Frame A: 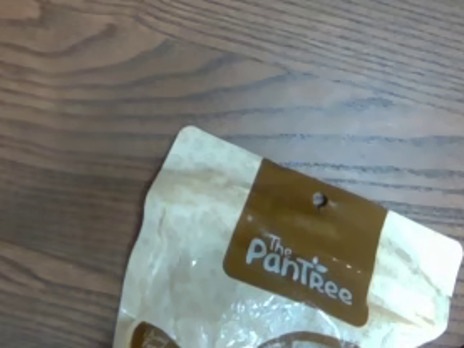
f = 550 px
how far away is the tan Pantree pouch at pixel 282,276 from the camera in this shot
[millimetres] 250
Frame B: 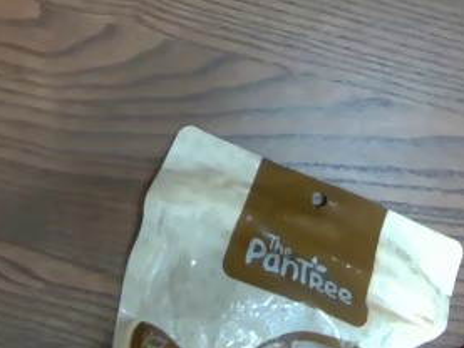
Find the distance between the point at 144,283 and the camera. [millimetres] 265
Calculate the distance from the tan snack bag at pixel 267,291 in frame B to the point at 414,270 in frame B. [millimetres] 79
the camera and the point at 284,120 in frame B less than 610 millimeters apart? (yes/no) Yes
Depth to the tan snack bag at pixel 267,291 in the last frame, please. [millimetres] 247
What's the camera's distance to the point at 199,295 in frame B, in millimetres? 253
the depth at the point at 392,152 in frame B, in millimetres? 283
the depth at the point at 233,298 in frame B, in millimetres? 249
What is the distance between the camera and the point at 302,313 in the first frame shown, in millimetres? 248
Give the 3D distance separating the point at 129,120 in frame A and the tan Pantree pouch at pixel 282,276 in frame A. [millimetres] 110
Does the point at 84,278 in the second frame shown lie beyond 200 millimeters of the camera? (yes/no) Yes
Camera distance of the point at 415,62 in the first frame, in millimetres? 284
